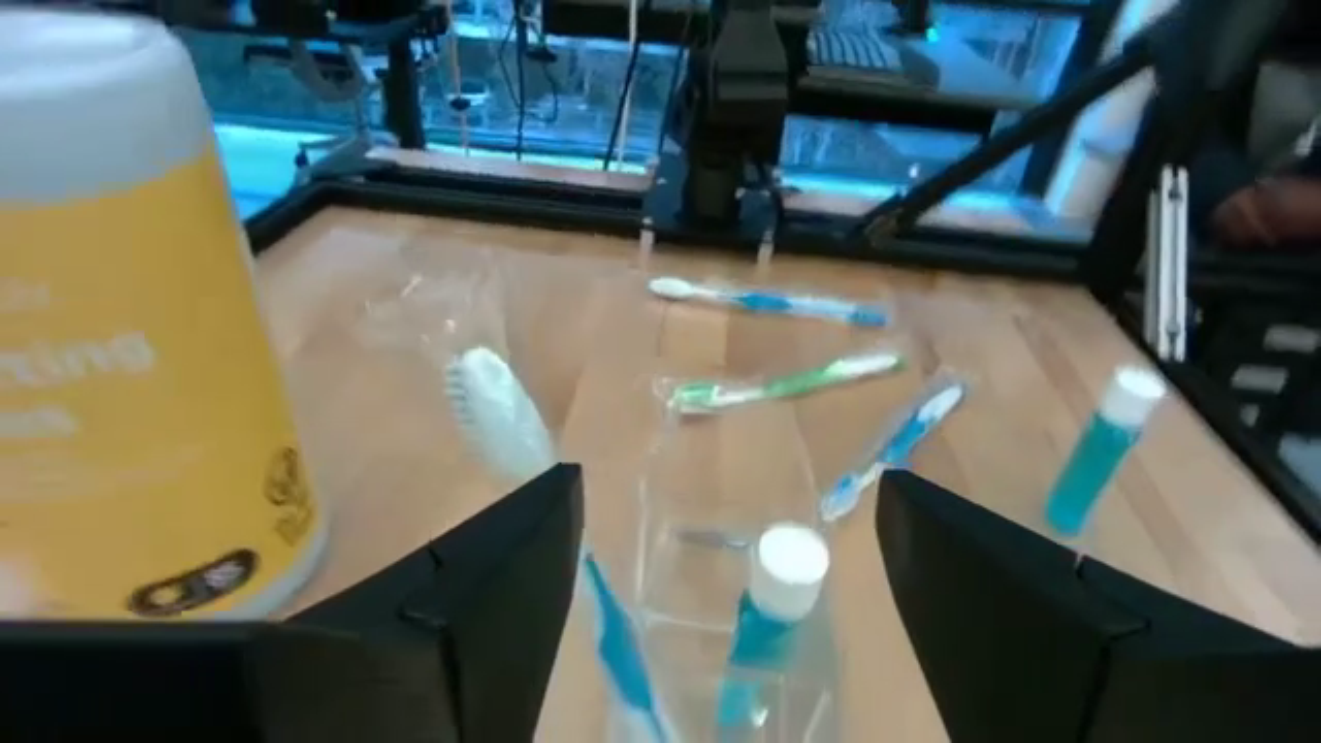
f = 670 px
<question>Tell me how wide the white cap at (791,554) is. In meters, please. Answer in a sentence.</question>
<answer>The physical width of the white cap at (791,554) comes out to 0.022 meters.</answer>
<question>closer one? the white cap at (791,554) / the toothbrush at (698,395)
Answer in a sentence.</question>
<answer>Looking at the white cap at (791,554) and the toothbrush at (698,395), the camera sits closer to the white cap.</answer>
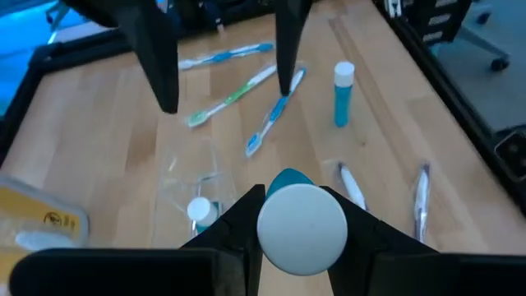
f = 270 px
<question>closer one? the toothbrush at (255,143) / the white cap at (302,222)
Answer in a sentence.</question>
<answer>Looking at the toothbrush at (255,143) and the white cap at (302,222), the camera sits closer to the white cap.</answer>
